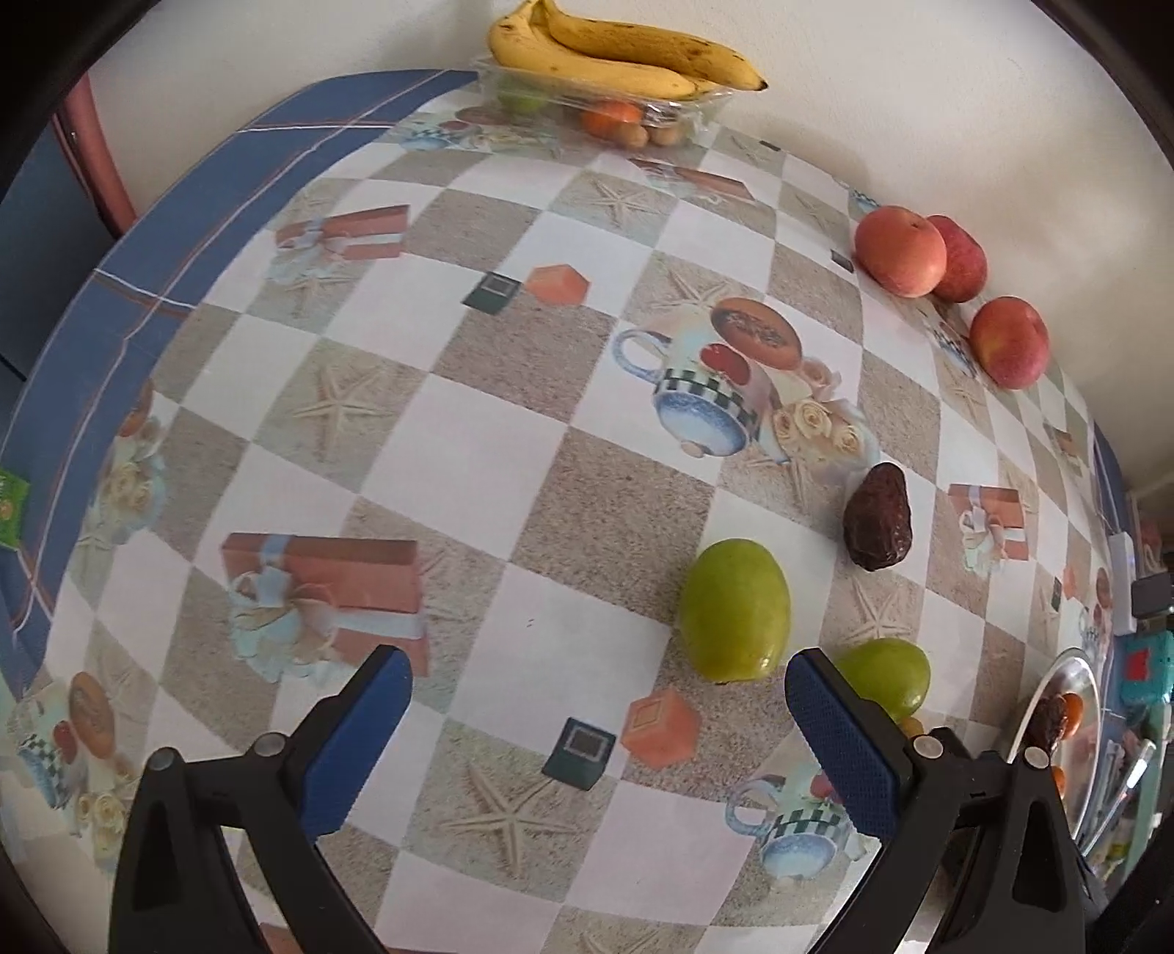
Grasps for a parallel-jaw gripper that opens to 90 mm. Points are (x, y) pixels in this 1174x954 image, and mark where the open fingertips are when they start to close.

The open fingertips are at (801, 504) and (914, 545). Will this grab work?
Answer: Yes

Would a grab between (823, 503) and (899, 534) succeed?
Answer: Yes

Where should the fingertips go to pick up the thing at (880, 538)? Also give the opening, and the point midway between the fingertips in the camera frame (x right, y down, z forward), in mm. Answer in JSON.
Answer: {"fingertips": [[850, 604], [872, 437]], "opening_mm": 86, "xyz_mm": [123, -1, 178]}

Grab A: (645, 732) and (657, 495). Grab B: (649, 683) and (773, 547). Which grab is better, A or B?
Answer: B

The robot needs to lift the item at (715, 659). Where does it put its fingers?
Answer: [[705, 532], [737, 691]]

